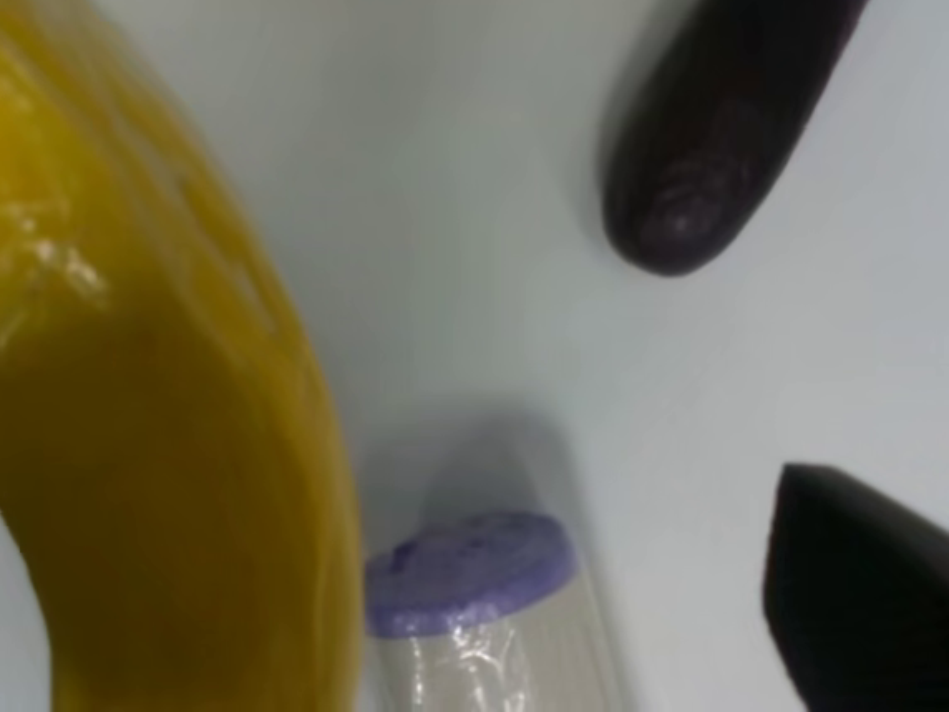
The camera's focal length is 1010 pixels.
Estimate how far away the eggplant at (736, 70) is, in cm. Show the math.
True size ~ 4.3 cm
Edges: (675, 39), (812, 110)
Size in the image = sqrt((812 - 675)**2 + (110 - 39)**2) = 154 px
Depth = focal length * true size / size in the image = 1010 * 4.3 / 154 = 28.2 cm
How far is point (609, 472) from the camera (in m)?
0.312
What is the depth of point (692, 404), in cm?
30.9
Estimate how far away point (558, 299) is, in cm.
30.6
